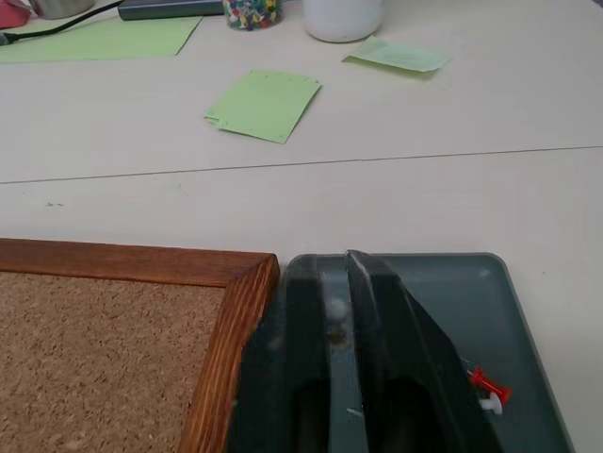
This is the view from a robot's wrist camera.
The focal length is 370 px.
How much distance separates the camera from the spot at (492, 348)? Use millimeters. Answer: Looks like 146 mm.
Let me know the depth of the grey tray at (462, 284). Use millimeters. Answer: Approximately 166 mm.
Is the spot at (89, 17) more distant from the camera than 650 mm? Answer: nope
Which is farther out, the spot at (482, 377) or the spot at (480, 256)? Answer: That would be the spot at (480, 256).
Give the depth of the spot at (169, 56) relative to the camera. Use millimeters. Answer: That's 369 mm.
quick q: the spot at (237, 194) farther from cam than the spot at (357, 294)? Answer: yep
